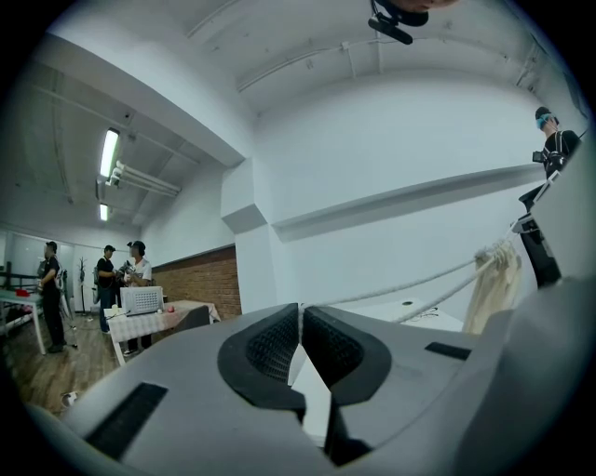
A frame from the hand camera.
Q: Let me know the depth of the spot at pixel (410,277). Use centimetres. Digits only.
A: 87.3
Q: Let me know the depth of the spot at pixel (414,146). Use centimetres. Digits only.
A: 83.7
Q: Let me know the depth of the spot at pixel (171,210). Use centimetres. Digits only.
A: 228.7
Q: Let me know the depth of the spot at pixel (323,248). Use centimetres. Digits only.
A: 117.6
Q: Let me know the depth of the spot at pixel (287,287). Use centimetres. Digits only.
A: 119.6
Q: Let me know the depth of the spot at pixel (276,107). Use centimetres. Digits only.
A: 153.6
